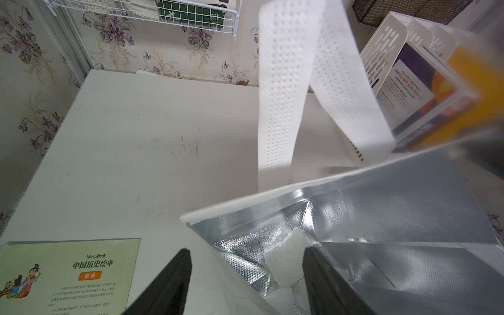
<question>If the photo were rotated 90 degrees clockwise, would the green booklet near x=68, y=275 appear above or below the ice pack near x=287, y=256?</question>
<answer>Above.</answer>
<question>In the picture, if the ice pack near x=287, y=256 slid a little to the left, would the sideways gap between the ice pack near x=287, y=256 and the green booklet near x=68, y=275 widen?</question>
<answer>No.</answer>
